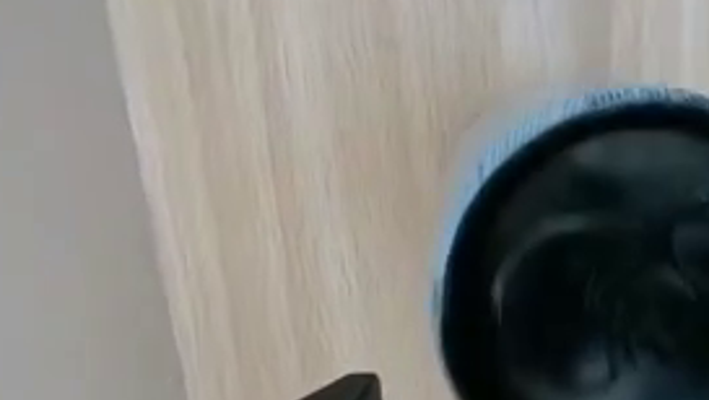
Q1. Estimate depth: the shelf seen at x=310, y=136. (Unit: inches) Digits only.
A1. 8.0

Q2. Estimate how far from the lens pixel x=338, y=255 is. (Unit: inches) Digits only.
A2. 8.0

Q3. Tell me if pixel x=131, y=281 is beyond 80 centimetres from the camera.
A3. no

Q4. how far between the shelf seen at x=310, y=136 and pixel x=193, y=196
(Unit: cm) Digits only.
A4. 3.2

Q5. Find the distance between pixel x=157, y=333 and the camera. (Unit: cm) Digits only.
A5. 32.1

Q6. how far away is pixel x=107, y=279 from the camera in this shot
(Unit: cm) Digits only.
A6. 32.2

